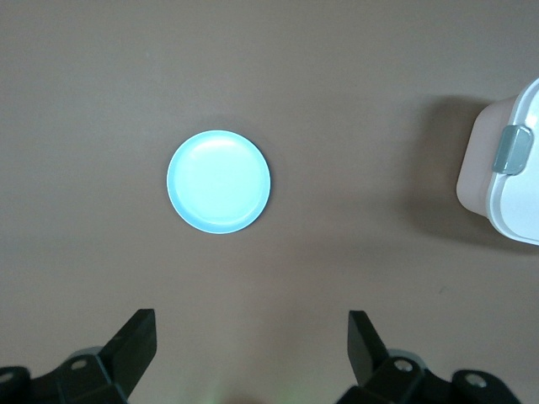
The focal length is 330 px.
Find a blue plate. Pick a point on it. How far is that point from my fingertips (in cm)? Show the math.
Where the fingertips would meet: pixel (251, 328), depth ≈ 16.4 cm
Blue plate: pixel (217, 176), depth ≈ 59.6 cm
Forward = object depth − fingertip depth = 59.6 − 16.4 = 43.2 cm
Right of the fingertips ≈ -8.9 cm
Down from the fingertips ≈ -11.5 cm
Distance = √(forward² + right² + down²) = √(43.2² + (-8.9)² + (-11.5)²) = 45.6 cm
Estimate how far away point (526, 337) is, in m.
0.64
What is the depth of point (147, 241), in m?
0.62
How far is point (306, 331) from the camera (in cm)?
64.4
